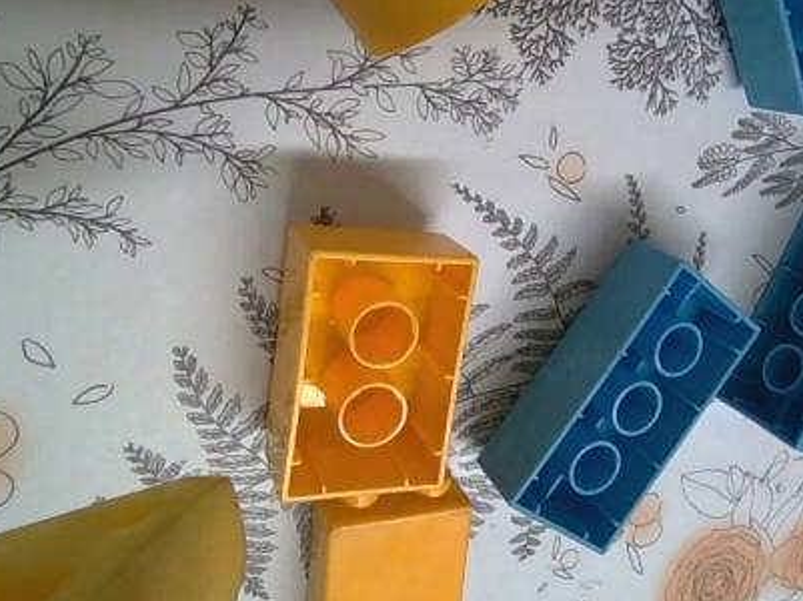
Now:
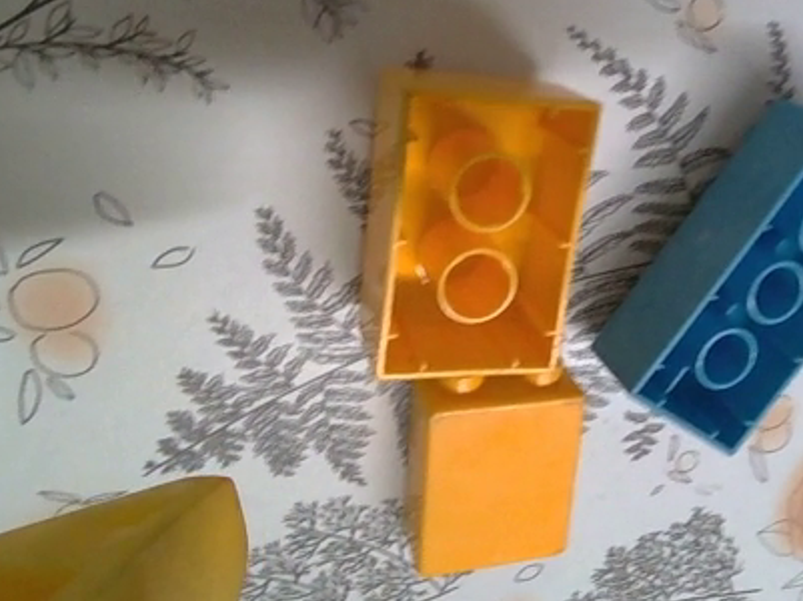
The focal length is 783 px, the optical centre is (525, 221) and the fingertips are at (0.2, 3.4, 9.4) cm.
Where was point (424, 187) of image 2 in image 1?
[326, 329]
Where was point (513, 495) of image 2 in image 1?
out of view
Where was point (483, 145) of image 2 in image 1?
[378, 293]
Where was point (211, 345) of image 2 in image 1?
[125, 473]
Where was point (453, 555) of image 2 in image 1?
out of view
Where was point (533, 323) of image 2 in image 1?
[423, 443]
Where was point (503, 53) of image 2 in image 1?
[397, 207]
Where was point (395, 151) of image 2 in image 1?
[301, 295]
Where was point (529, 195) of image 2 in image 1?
[418, 335]
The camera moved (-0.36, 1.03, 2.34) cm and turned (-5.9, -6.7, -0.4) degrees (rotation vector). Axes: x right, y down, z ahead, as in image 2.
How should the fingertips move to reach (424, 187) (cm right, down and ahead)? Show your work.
Match in image 1: (326, 329)
Lens distortion: small
Corrected for the turn = (326, 329) rotated by (5.9, 6.7, 0.4) degrees = (422, 245)
Disparity in y = 245 − 187 = 58 px
Pixels from centre = 245 − 221 = 24 px
Depth = (focal length × move down − pixels from centre × move ahead) / disparity = (783 × 1.03 − 24 × 2.34) / 58 = (806.49 − 56.16) / 58 = 750.33 / 58 = 12.9 cm
Right of the camera = (x − centre x) × depth / focal length = (424 − 525) × 12.9 / 783 = -1.7 cm
Down from the camera = (y − centre y) × depth / focal length = (187 − 221) × 12.9 / 783 = -0.6 cm
From the fingertips = (right, down, depth) − fingertips = (-1.7, -0.6, 12.9) − (0.2, 3.4, 9.4) = (-1.9, -4.0, 3.5) cm
Between the fingers? no
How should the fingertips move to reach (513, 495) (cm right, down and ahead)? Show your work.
Match in image 1: out of view, so can't triangulate
Estimated depth ≈ 15.3 cm
Right of the camera = (x − centre x) × depth / focal length = (513 − 525) × 15.3 / 783 = -0.2 cm
Down from the camera = (y − centre y) × depth / focal length = (495 − 221) × 15.3 / 783 = 5.4 cm
From the fingertips = (right, down, depth) − fingertips = (-0.2, 5.4, 15.3) − (0.2, 3.4, 9.4) = (-0.4, 2.0, 5.9) cm
Between the fingers? no
